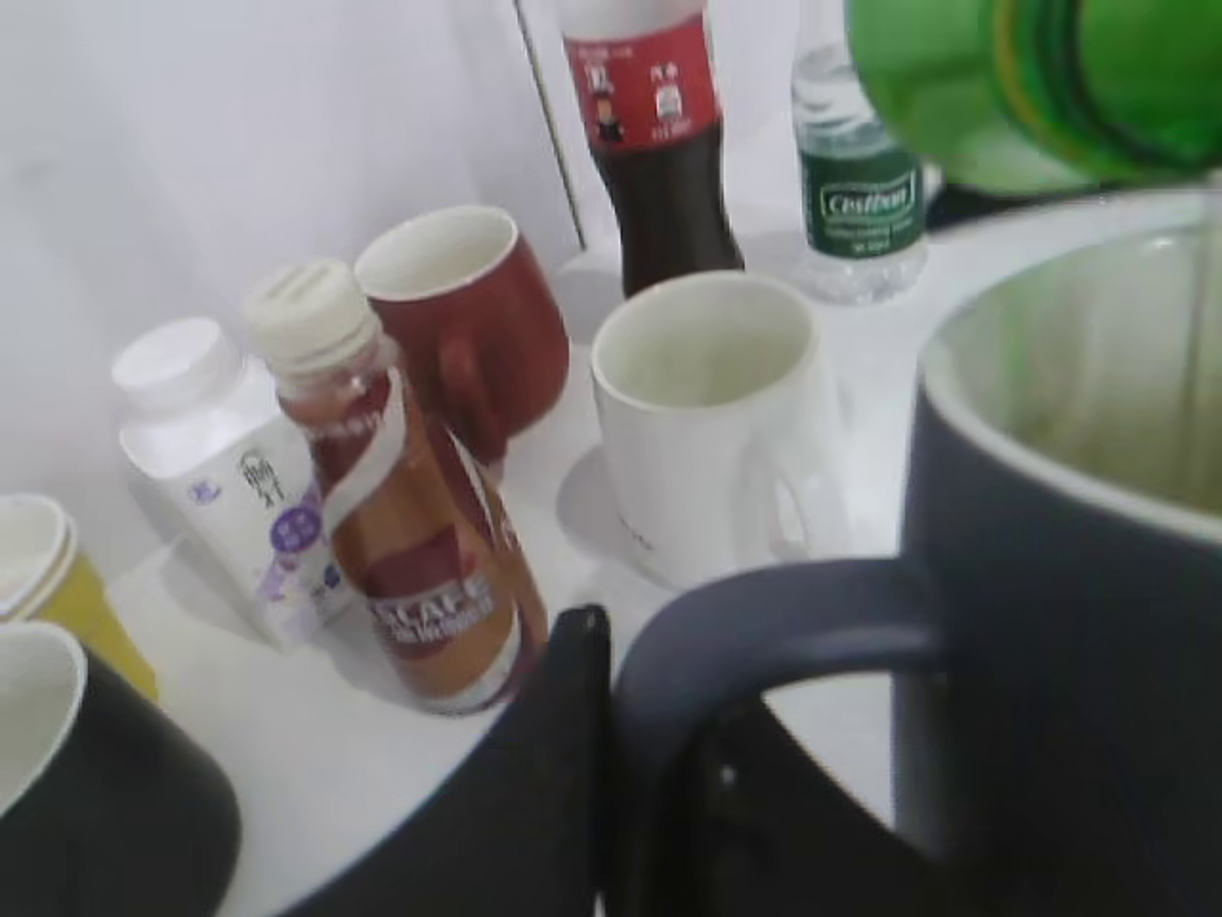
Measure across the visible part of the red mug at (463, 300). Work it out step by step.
Real size ≈ 11.3 cm
Edges: (420, 216), (527, 426)
Size in the image = √((527 − 420)² + (426 − 216)²) = 236 px
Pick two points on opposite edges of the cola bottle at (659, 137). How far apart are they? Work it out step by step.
Real size ≈ 5.8 cm
Edges: (590, 149), (722, 128)
Size in the image = √((722 − 590)² + (149 − 128)²) = 134 px
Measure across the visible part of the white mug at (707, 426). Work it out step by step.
Real size ≈ 8.1 cm
Edges: (606, 449), (836, 399)
Size in the image = √((836 − 606)² + (449 − 399)²) = 235 px
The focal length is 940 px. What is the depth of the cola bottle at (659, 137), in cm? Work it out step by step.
Depth = focal length × real size ÷ size in the image = 940 × 5.8 ÷ 134 = 40.7 cm
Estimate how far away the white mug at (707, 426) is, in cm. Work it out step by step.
Depth = focal length × real size ÷ size in the image = 940 × 8.1 ÷ 235 = 32.4 cm
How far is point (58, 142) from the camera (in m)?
0.365
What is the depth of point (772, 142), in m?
0.636
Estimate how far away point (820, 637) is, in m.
0.077
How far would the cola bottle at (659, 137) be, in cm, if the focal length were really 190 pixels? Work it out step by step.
Depth = focal length × real size ÷ size in the image = 190 × 5.8 ÷ 134 = 8.2 cm
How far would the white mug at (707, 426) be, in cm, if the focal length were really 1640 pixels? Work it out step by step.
Depth = focal length × real size ÷ size in the image = 1640 × 8.1 ÷ 235 = 56.5 cm
